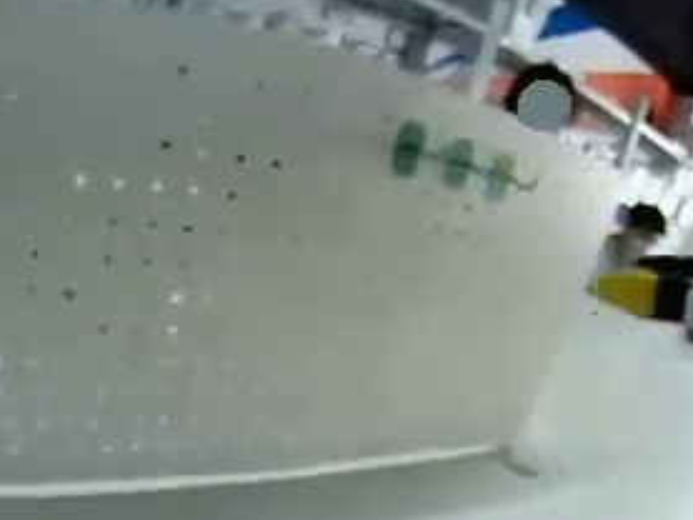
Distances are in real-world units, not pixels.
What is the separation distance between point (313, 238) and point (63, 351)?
0.656 feet

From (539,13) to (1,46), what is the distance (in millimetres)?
3262

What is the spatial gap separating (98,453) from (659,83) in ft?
16.458

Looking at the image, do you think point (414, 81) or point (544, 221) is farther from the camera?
point (544, 221)

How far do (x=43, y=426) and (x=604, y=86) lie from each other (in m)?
4.453

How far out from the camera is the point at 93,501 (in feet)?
1.204

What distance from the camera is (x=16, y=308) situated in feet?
1.010

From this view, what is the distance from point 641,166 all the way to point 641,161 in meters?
0.042

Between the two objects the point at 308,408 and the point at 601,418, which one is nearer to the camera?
the point at 308,408

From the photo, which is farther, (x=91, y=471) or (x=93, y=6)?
(x=91, y=471)

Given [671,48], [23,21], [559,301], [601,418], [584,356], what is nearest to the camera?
[23,21]

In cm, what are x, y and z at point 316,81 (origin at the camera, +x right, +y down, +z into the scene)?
(-2.1, -12.5, 35.5)

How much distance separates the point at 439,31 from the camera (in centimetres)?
293.7

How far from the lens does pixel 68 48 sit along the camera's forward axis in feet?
0.896

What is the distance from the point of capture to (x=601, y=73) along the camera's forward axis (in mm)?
3786

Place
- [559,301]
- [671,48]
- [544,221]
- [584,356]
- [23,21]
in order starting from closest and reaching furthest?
1. [23,21]
2. [544,221]
3. [559,301]
4. [584,356]
5. [671,48]

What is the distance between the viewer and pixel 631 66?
386.6 centimetres

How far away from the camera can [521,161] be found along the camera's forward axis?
46.6cm

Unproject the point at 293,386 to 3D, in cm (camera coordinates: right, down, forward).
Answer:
(-4.5, 10.5, 43.6)

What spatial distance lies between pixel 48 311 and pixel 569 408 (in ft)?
2.533

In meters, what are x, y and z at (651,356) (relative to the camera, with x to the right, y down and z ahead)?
(0.844, 0.233, 1.283)

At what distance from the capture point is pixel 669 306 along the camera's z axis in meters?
0.294

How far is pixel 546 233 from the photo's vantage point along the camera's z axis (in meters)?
0.516
